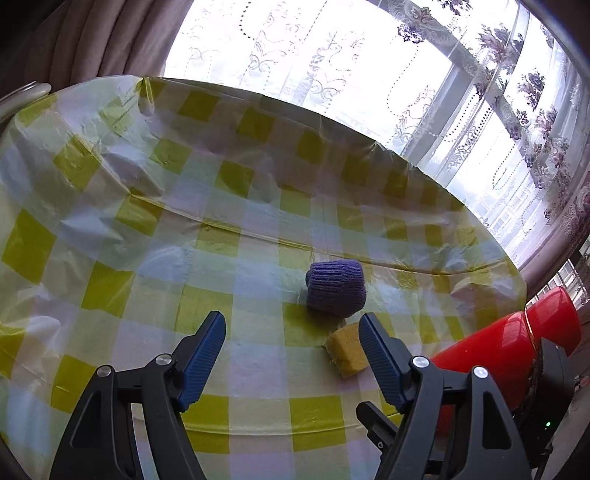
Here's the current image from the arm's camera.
the spot at pixel 428,371 to the spot at pixel 280,123 dist (inches): 16
farther-by the spot at pixel 423,109 vs the spot at pixel 478,299 (inches): 3
the spot at pixel 360,439 depth (from camera) (inches): 6
sensor-to-spot at pixel 280,123 distance (inches): 14
the spot at pixel 406,128 range from camera (inches): 19
range to the spot at pixel 146,357 (inches): 6
